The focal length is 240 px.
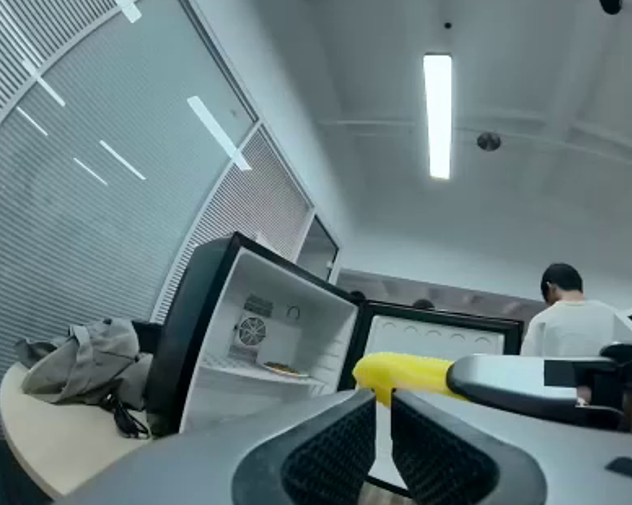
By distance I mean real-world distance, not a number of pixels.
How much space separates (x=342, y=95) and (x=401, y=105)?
2.206ft

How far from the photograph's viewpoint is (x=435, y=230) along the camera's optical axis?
3.070 meters

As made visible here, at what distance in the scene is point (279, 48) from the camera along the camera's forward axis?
1761 millimetres

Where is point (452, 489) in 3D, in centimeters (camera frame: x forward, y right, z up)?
(5.1, 3.9, -7.8)

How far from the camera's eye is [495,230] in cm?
271.3

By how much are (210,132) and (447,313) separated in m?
1.649

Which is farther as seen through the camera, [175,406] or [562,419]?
[175,406]

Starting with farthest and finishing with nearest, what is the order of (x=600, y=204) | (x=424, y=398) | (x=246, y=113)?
1. (x=600, y=204)
2. (x=246, y=113)
3. (x=424, y=398)

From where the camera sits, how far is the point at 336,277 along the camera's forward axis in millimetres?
3339

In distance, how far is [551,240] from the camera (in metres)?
2.334

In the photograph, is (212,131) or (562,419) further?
(212,131)

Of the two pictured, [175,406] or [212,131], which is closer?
[175,406]

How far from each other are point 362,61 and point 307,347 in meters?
2.687

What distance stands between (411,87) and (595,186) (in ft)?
9.007

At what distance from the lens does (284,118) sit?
2031mm

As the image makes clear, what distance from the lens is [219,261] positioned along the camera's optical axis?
47.3cm

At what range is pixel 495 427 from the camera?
0.172 feet

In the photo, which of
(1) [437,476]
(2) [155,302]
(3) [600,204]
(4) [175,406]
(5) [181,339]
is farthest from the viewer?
(3) [600,204]

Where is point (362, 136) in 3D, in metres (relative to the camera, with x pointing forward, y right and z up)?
(2.918, 0.533, 1.478)

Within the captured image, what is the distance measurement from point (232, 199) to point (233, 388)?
136.7 cm

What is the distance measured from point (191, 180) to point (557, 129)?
11.267 ft

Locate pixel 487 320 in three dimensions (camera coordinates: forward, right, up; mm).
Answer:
(454, 383, -155)

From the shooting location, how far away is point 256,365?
2.067 feet
